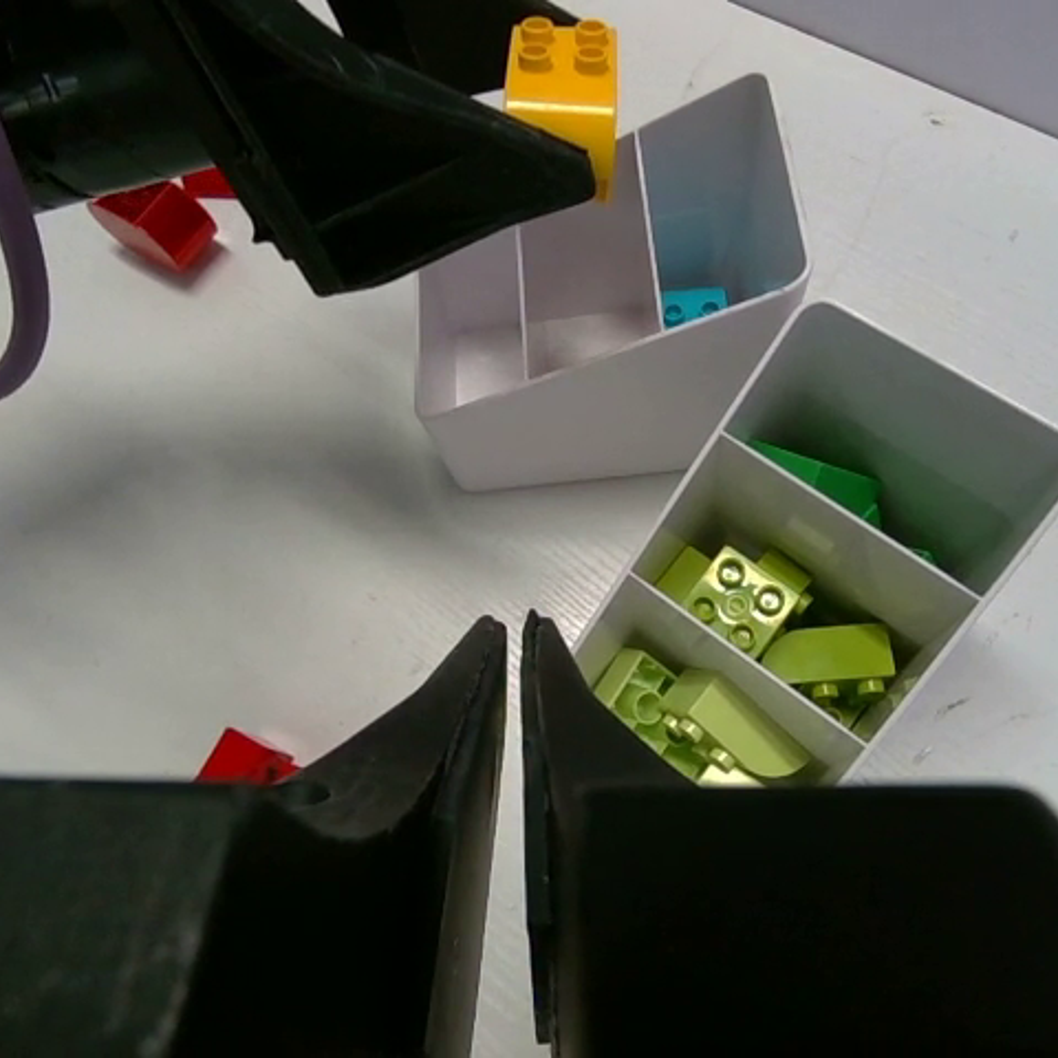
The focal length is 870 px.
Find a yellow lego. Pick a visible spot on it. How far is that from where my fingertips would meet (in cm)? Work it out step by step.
Where the fingertips would meet: pixel (515, 638), depth: about 14.9 cm
Yellow lego: pixel (563, 71), depth: about 24.3 cm
Forward = object depth - fingertip depth = 24.3 - 14.9 = 9.4 cm
Right of the fingertips: about 1.0 cm
Down from the fingertips: about -15.0 cm
Total distance = sqrt(forward^2 + right^2 + down^2) = sqrt(9.4^2 + 1.0^2 + (-15.0)^2) = 17.7 cm
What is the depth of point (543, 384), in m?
0.318
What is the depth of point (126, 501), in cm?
42.7
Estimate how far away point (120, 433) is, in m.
0.443
